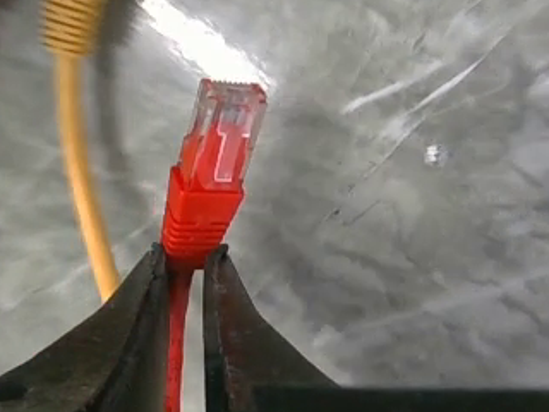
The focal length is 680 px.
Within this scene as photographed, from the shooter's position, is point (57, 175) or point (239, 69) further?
point (57, 175)

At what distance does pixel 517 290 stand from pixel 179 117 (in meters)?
0.092

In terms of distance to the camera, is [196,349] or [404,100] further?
[404,100]

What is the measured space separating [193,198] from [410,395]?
0.098 m

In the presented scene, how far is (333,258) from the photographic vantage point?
0.569 ft

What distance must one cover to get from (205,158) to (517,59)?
0.072 meters

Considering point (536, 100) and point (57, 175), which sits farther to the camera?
point (57, 175)

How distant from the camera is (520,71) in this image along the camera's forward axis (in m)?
0.149

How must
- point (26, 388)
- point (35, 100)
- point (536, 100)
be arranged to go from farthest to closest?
point (35, 100) > point (536, 100) > point (26, 388)

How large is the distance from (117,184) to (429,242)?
0.083 m

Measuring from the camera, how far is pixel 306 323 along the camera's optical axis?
0.181 metres

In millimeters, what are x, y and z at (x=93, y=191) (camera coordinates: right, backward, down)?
(-48, -174, -4)

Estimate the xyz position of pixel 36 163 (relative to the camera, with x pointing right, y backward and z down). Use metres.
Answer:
(-0.067, -0.186, -0.012)

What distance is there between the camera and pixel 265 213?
0.571ft

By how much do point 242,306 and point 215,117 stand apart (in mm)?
36

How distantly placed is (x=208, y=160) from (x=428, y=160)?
0.058m

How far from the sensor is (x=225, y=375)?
0.081 metres

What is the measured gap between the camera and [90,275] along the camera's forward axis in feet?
0.634

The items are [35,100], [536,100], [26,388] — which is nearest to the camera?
[26,388]

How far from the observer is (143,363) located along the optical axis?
0.085 meters

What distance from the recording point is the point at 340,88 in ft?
0.521

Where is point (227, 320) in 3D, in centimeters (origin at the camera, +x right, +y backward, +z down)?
(-0.7, -10.2, 1.7)

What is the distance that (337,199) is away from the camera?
0.552 ft
